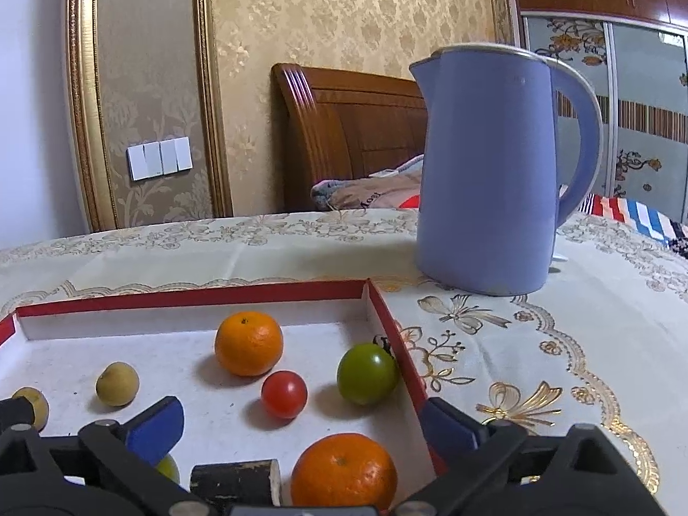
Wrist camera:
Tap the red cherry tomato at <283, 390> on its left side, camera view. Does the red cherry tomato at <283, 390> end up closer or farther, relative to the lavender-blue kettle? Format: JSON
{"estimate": "closer"}
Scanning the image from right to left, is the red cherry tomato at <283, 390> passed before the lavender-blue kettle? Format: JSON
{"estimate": "no"}
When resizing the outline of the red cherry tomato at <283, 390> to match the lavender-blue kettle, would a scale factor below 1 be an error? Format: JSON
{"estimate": "yes"}
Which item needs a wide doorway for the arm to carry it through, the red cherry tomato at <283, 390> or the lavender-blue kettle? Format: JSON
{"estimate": "the lavender-blue kettle"}
